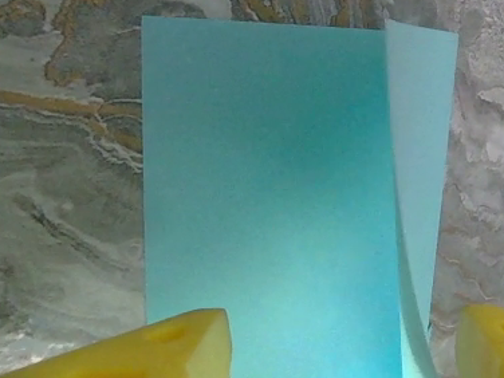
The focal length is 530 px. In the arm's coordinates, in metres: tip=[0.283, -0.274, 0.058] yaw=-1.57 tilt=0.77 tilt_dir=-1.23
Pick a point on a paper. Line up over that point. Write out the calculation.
Paper: at (274, 205)
Where the gripper would land: (218, 258)
Error right in the picture ≈ 0.016 m
Error up in the picture ≈ 0.009 m
Picture right, in the arm's axes = (cos(yaw), sin(yaw)) = (cos(-1.57), sin(-1.57)) = (0.001, -1.000)
Picture up, in the arm's axes = (-sin(yaw), cos(yaw)) = (1.000, 0.001)
Move = error right × picture right + error up × picture up = 0.016 × (0.001, -1.000) + 0.009 × (1.000, 0.001) = (0.009, -0.016) m
Target = tip + move = (0.283, -0.274) + (0.009, -0.016) = (0.292, -0.290) m
Distance to move = √(0.009² + (-0.016)²) = 0.018 m
Lined up to begin with (within 0.02 m)? 0.018 < 0.02, so yes
